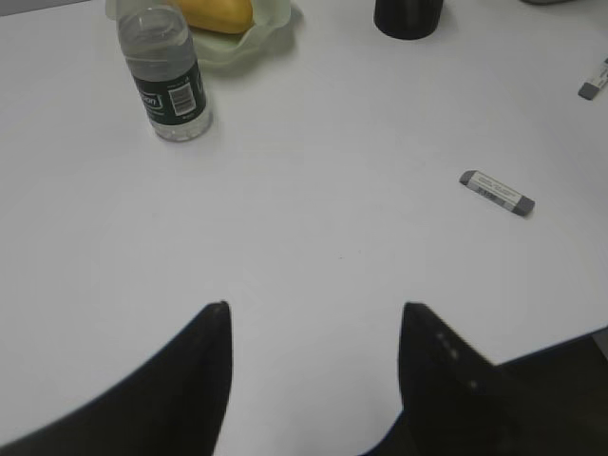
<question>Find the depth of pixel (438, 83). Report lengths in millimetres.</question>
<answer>511 mm</answer>
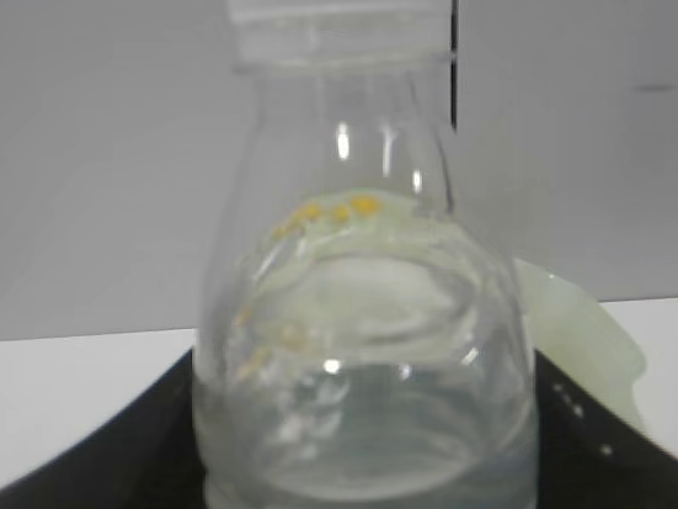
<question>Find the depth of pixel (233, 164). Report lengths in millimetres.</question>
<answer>414 mm</answer>
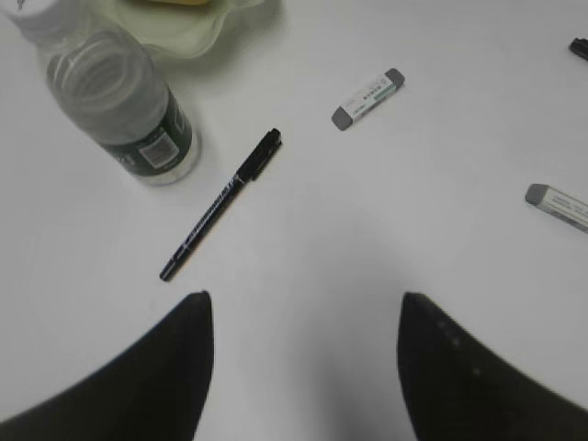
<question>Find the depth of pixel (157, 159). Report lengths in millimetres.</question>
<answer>307 mm</answer>
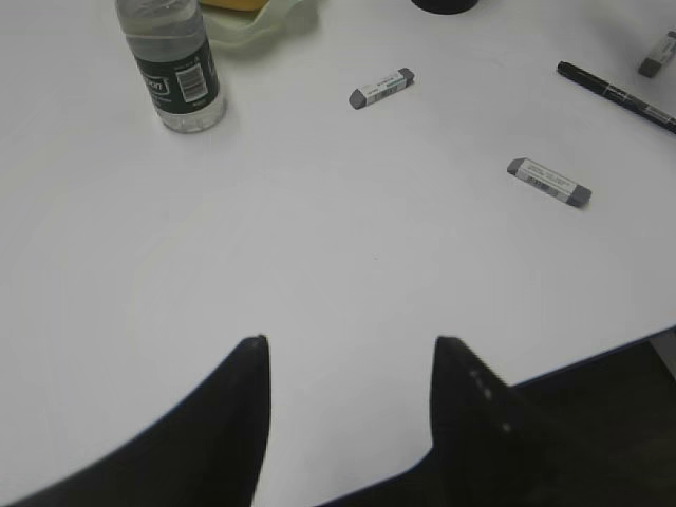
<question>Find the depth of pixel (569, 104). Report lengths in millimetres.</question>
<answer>472 mm</answer>
